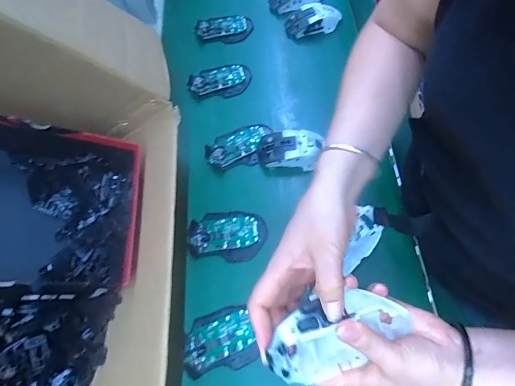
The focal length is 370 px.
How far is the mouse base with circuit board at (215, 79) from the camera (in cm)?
69.1
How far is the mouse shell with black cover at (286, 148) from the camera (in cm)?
60.1
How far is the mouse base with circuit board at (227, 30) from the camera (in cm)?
76.0
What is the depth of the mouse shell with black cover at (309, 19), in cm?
74.7
